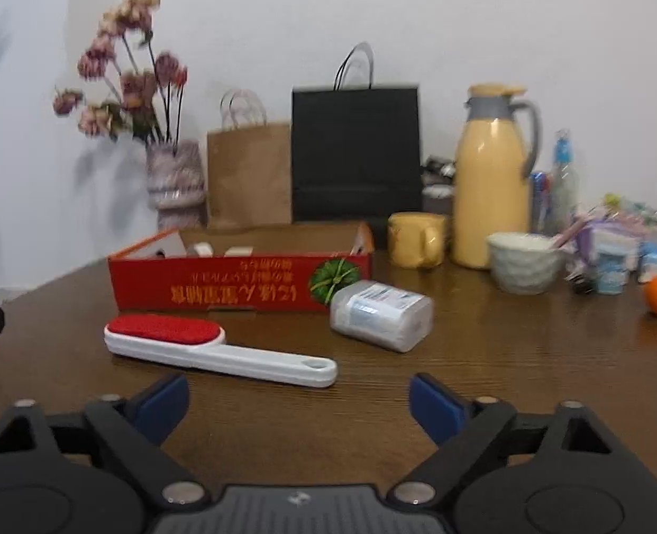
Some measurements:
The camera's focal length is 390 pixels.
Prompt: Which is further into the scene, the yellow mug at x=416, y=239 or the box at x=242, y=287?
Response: the yellow mug

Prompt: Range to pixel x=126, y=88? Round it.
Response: 26 in

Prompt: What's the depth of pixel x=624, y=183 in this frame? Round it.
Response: 30 in

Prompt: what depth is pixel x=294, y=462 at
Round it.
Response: 9 in

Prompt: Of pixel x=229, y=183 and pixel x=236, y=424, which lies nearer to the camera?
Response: pixel x=236, y=424

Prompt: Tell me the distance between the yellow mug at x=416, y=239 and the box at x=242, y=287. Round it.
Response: 12 in

